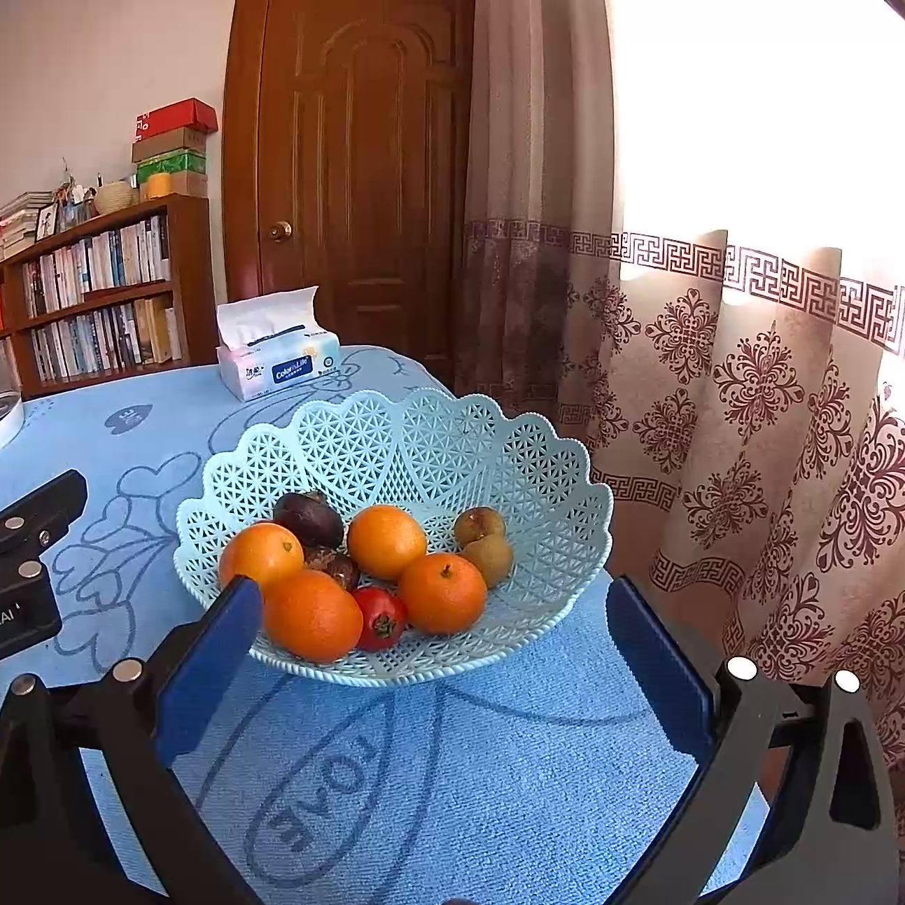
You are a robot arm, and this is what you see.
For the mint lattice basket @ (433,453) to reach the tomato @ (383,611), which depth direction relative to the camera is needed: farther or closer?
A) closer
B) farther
A) closer
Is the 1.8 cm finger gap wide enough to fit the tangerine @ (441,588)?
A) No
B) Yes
A) No
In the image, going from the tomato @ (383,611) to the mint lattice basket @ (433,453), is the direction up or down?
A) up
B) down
A) up
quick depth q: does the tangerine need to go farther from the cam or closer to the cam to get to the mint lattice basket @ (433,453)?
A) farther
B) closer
A) farther
